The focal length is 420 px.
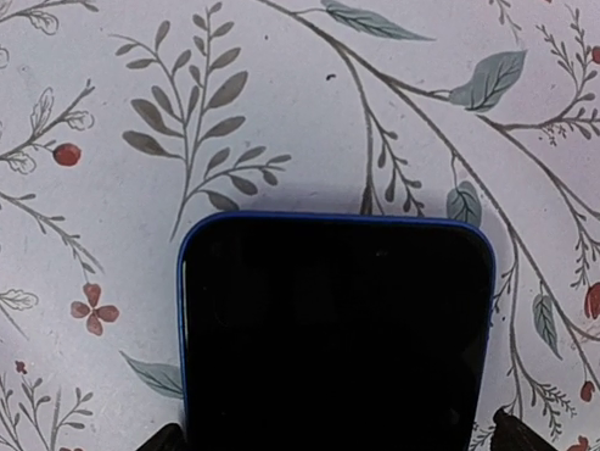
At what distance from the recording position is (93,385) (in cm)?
9.4

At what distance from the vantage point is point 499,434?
0.084m

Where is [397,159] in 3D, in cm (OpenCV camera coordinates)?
(2.3, -1.6, 9.6)

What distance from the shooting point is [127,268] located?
0.306ft

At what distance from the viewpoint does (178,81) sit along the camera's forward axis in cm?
9.2

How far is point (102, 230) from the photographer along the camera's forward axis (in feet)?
0.303

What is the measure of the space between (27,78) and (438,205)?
11.1 centimetres

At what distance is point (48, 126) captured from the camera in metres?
0.090

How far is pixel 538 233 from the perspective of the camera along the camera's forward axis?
9.9 centimetres

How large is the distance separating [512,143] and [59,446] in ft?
0.499

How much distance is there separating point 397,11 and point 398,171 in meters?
0.041

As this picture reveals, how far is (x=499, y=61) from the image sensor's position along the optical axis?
9.6cm

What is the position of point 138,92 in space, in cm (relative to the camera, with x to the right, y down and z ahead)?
(-3.9, -3.2, 9.1)

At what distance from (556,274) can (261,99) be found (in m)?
0.092

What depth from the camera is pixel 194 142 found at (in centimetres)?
9.3

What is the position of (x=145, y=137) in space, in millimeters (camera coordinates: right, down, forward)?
(-37, -21, 92)

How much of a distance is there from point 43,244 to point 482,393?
123 millimetres

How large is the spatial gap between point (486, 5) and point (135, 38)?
92 mm
